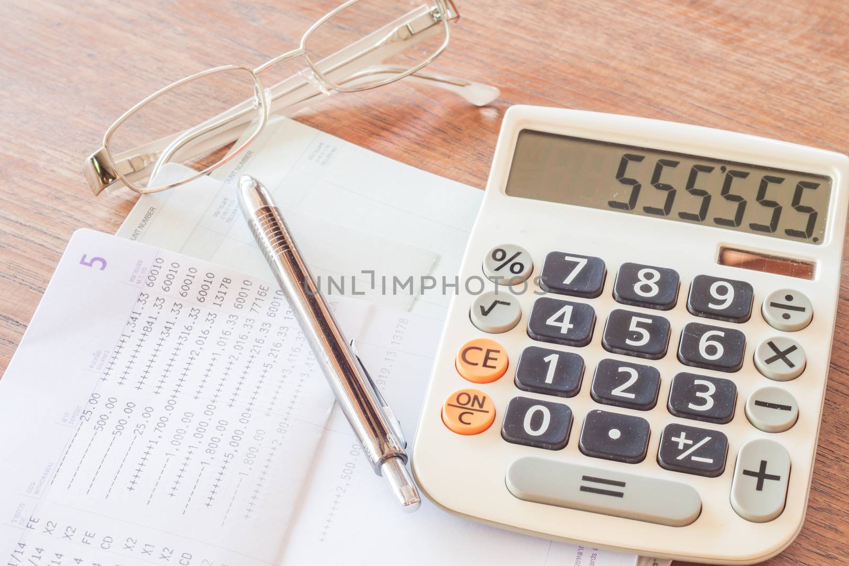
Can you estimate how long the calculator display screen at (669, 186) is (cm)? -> Around 10.9 centimeters.
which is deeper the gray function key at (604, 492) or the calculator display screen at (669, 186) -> The calculator display screen.
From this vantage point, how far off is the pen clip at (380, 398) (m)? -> Around 0.377 meters.
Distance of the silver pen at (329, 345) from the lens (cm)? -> Around 38.1 centimeters.
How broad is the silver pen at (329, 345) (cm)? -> Around 1.1 centimeters.
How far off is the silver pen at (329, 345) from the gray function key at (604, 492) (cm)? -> Around 10.0 centimeters.
